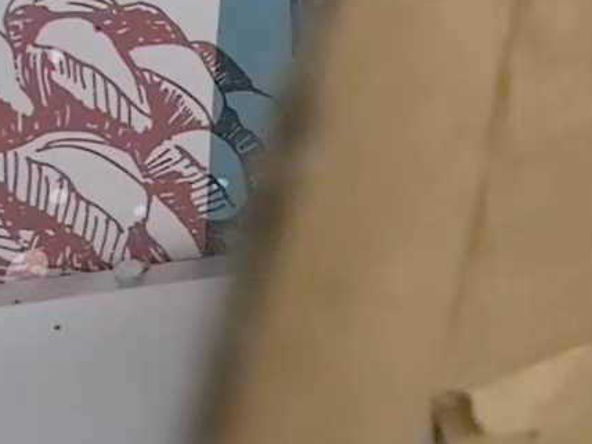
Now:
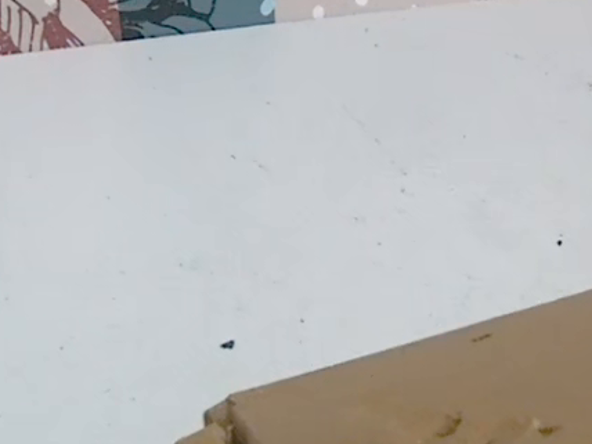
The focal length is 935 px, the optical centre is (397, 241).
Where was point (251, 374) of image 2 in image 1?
out of view
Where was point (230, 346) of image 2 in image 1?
out of view
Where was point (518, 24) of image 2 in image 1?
out of view
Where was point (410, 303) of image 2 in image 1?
out of view
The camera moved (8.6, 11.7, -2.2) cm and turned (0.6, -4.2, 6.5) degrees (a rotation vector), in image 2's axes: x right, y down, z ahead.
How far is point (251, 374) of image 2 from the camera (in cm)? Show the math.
Match in image 1: out of view, so can't triangulate
Estimated depth: about 26.7 cm
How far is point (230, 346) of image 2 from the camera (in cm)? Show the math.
Match in image 1: out of view, so can't triangulate
Estimated depth: about 27.7 cm
